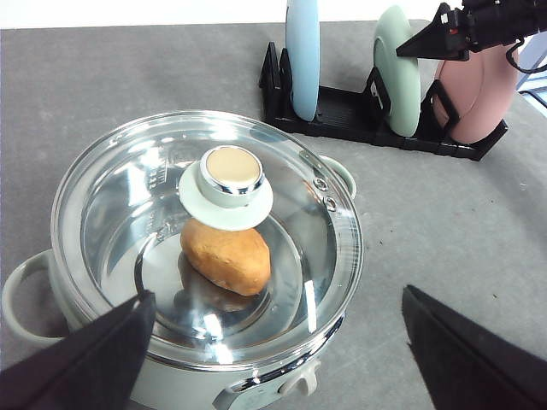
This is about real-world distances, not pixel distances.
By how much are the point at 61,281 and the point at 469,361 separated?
25.4cm

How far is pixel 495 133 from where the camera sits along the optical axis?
66.4cm

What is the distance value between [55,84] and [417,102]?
0.52 m

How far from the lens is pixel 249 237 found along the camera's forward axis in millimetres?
347

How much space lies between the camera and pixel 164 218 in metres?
0.40

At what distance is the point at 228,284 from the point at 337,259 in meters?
0.10

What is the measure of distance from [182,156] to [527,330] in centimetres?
48.2

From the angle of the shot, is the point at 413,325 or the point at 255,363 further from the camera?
the point at 255,363

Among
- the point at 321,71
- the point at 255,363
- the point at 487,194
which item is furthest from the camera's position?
the point at 321,71

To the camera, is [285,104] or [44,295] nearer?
[44,295]

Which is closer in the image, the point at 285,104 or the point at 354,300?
the point at 354,300

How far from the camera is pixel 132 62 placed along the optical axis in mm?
629

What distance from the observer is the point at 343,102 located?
0.69 meters

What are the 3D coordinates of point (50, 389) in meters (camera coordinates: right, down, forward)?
(-0.045, 0.036, 0.075)

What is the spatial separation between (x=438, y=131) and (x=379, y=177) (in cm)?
16.6

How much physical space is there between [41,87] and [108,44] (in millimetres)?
147

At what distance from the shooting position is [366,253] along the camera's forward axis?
1.686 feet

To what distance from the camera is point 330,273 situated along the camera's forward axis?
1.115ft

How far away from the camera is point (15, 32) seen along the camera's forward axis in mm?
601

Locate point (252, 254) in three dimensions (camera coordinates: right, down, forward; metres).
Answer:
(-0.028, 0.044, 0.342)

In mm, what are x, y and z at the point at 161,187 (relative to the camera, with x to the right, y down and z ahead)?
(-122, -17, 388)

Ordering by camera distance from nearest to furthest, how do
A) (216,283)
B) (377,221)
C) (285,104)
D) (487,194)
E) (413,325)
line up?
(413,325) < (216,283) < (377,221) < (285,104) < (487,194)

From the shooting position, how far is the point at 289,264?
41.9cm
